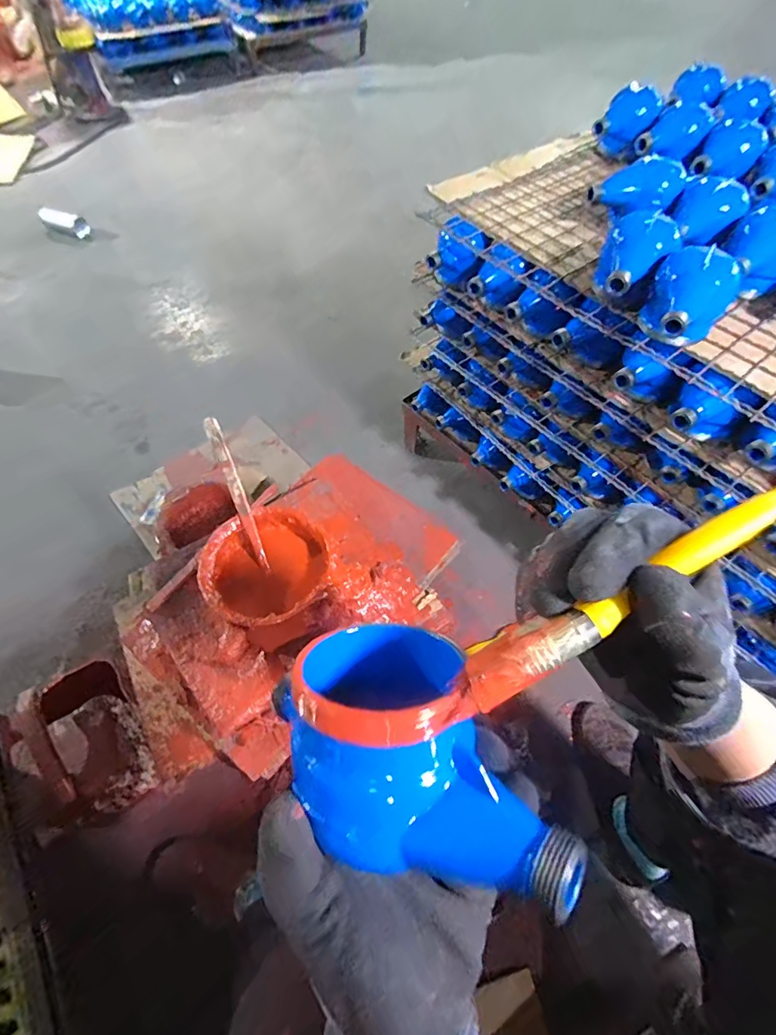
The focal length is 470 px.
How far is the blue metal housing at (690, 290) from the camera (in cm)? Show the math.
Opposite edges: (716, 247), (668, 344)
Actual size ≈ 12.2 cm
Apparent size = √((716 - 668)² + (344 - 247)²) = 108 px
Depth = focal length · actual size / apparent size = 470 · 12.2 / 108 = 53.1 cm
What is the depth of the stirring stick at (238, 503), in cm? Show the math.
Opposite edges: (208, 417), (268, 571)
Actual size ≈ 18.8 cm
Apparent size = √((268 - 208)² + (571 - 417)²) = 165 px
Depth = focal length · actual size / apparent size = 470 · 18.8 / 165 = 53.6 cm
